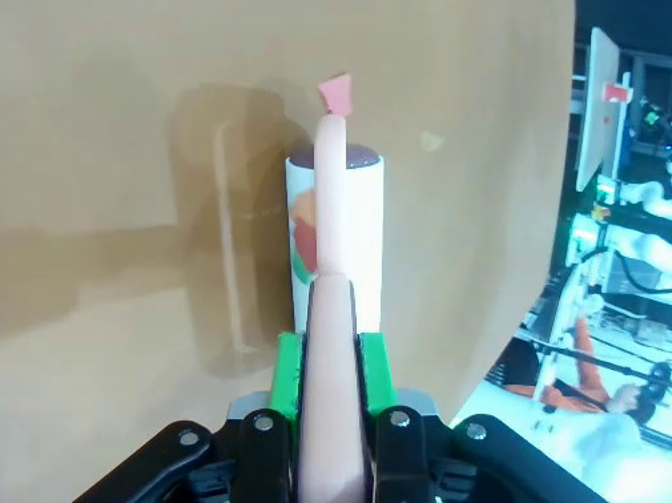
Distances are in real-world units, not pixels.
As the crow flies, the point at x=583, y=205 to the point at x=83, y=238 is 201 centimetres.
Looking through the camera, the point at x=217, y=435 is about 11 centimetres away.
The point at x=217, y=435 and the point at x=413, y=281 are 28 centimetres apart.
Of the point at x=83, y=238 and the point at x=362, y=238, the one sitting further away is the point at x=362, y=238.
Relative to the camera, the point at x=152, y=421 sits at a depth of 19 centimetres.
